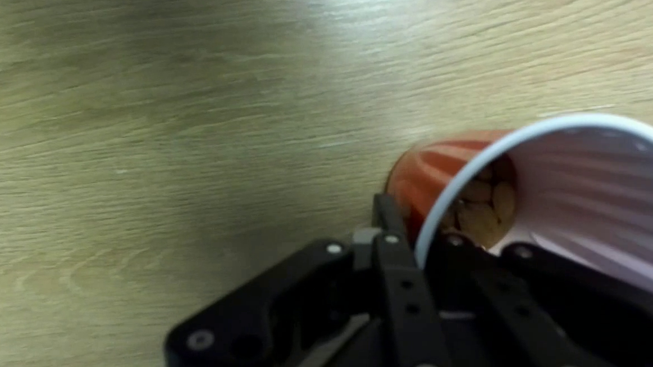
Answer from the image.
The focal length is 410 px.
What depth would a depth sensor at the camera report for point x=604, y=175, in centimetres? 16.0
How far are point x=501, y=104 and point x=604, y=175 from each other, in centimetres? 7.9
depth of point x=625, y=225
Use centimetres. 16.1
